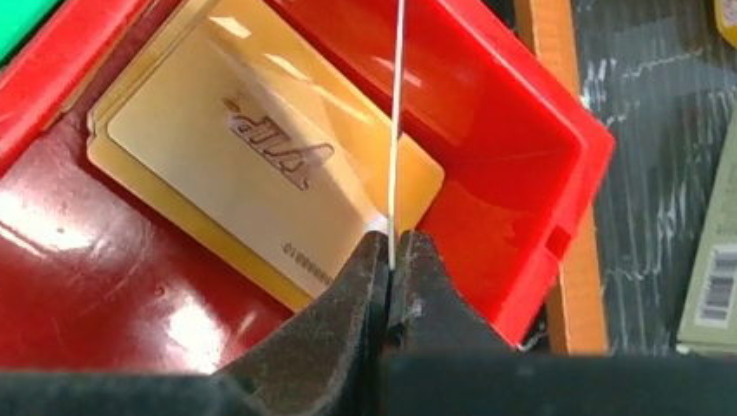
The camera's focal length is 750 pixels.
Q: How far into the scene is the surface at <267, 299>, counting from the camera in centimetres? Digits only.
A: 22.1
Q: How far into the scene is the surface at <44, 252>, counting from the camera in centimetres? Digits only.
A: 19.6
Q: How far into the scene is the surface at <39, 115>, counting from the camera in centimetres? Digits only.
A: 13.0
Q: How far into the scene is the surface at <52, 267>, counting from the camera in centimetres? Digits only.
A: 19.8
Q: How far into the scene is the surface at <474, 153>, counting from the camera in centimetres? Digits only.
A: 22.1
